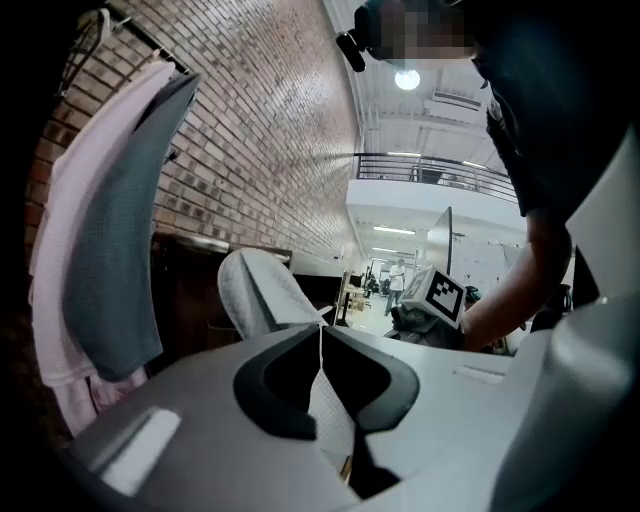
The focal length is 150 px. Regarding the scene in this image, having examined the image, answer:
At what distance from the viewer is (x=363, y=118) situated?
3438mm

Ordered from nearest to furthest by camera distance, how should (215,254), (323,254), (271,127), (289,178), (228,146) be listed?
(215,254) < (228,146) < (271,127) < (289,178) < (323,254)

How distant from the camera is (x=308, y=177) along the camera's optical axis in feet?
4.841

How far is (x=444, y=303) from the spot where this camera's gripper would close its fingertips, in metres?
0.147

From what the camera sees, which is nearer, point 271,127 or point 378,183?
point 271,127

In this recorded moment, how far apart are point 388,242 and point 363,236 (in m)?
0.932

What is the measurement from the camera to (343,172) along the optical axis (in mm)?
2695

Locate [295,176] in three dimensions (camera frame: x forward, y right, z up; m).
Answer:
(1.251, -0.227, 0.704)

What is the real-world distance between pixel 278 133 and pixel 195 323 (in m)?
1.248

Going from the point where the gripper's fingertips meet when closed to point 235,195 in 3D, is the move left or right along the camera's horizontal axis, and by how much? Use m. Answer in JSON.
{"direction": "left", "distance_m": 0.477}

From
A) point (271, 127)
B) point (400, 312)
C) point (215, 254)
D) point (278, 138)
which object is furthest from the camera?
point (278, 138)

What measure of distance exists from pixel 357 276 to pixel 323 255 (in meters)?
3.556

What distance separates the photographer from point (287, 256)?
1.631 ft

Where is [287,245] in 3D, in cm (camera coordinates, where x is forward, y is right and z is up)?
(132.1, -29.7, 8.5)

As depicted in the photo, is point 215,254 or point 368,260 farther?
point 368,260

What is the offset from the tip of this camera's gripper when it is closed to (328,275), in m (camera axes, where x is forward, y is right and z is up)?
(0.747, 0.036, -0.065)

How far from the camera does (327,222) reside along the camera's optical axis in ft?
7.397

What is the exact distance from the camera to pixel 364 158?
341.1 centimetres

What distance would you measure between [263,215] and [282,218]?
0.230 m

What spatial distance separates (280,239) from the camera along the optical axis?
120.5 centimetres

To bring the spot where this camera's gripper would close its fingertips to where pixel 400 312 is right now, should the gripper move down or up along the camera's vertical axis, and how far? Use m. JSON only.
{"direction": "down", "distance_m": 0.034}

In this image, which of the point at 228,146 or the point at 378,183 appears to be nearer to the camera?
the point at 228,146

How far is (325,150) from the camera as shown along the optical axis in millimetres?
1765

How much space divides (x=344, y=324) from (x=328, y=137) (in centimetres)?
330.1

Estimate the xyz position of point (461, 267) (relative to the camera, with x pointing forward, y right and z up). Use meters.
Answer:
(1.747, 2.072, -0.185)

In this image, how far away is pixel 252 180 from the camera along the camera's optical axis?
823 millimetres

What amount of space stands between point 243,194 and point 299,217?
69.8 centimetres
